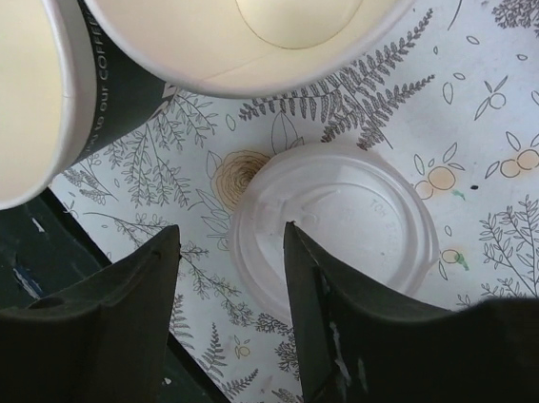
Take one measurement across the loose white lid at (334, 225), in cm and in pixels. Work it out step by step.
Physical span: about 9.2 cm
Opposite edges: (231, 249), (423, 205)
Span in the image = sqrt((423 - 231)^2 + (249 - 205)^2) = 197 px
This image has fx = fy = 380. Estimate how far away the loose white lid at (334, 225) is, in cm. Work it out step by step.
Distance from the camera = focal length * physical span / span in the image = 380 * 9.2 / 197 = 17.7 cm
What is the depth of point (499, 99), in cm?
16.6
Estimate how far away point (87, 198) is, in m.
0.24
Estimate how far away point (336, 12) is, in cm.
17.0
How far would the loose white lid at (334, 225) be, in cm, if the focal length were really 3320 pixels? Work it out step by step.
Distance from the camera = focal length * physical span / span in the image = 3320 * 9.2 / 197 = 155.0 cm
